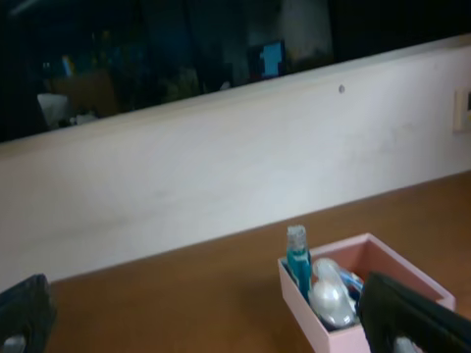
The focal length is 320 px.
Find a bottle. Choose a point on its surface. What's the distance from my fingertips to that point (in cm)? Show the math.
Where the fingertips would meet: pixel (205, 290), depth ≈ 9.5 cm
Bottle: pixel (331, 307), depth ≈ 44.7 cm
Ahead = object depth - fingertip depth = 44.7 - 9.5 = 35.2 cm
Right of the fingertips ≈ 17.3 cm
Down from the fingertips ≈ 15.0 cm
Total distance = √(ahead² + right² + down²) = √(35.2² + 17.3² + 15.0²) = 42.0 cm
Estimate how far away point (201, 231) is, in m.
0.890
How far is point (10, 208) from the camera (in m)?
0.778
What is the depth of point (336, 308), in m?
0.446
